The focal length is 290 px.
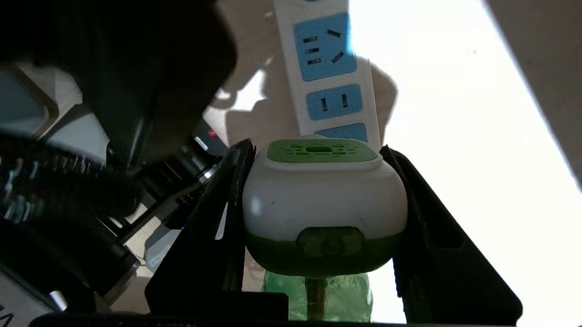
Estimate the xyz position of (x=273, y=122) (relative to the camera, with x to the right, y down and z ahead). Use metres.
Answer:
(-0.014, -0.031, 0.213)

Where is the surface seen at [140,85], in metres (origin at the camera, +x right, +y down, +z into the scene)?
(-0.042, -0.022, 0.080)

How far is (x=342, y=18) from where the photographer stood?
0.625 ft

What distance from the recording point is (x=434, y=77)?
197mm

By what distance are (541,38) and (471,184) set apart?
0.10m

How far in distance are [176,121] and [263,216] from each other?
0.05 meters

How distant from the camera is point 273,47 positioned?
0.653 feet

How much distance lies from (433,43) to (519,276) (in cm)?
19.8

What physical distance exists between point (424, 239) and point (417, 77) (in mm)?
154

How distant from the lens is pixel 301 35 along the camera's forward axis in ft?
0.64

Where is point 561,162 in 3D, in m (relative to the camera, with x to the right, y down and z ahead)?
(0.193, -0.002, 0.208)

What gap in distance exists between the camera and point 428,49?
19.2 centimetres

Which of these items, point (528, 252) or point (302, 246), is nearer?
point (302, 246)

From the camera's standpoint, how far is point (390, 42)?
0.19 metres

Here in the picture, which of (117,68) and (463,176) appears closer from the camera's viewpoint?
(117,68)

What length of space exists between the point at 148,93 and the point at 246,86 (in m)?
0.13

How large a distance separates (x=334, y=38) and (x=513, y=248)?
212mm

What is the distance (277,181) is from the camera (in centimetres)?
8.1

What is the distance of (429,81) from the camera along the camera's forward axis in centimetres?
19.8

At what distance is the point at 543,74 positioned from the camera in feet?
0.63

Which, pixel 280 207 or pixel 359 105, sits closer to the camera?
pixel 280 207
